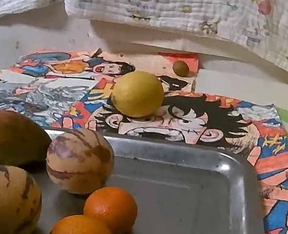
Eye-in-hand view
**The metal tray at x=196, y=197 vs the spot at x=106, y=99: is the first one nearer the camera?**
Yes.

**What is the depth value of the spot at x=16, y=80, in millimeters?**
493 mm.

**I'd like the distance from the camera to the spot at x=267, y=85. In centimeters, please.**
51.7 cm.

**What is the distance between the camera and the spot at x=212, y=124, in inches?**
14.2 in.

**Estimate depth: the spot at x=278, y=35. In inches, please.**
19.3 in.

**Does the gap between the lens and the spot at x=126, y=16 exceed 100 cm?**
No.

